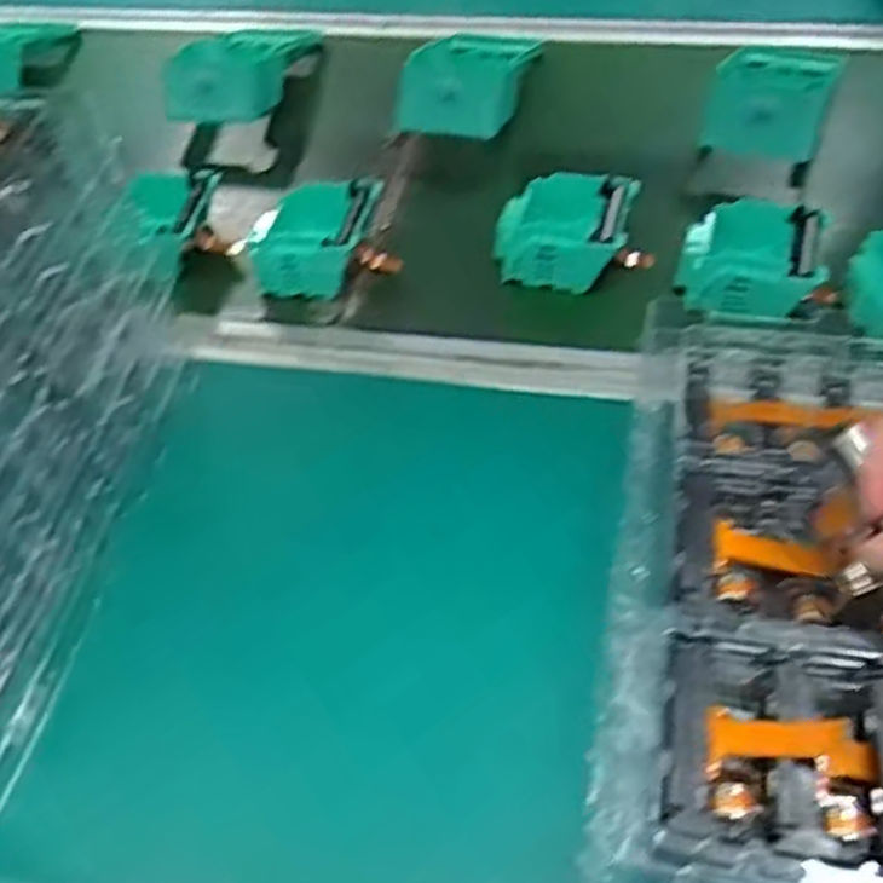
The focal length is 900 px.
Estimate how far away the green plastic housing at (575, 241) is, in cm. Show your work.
Edges: (493, 235), (628, 235)
Actual span: about 8.7 cm
Apparent span = 628 - 493 = 135 px
Depth = focal length * actual span / apparent span = 900 * 8.7 / 135 = 58.0 cm
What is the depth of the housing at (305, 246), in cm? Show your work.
Edges: (246, 238), (364, 238)
Actual span: about 7.7 cm
Apparent span = 364 - 246 = 118 px
Depth = focal length * actual span / apparent span = 900 * 7.7 / 118 = 58.7 cm
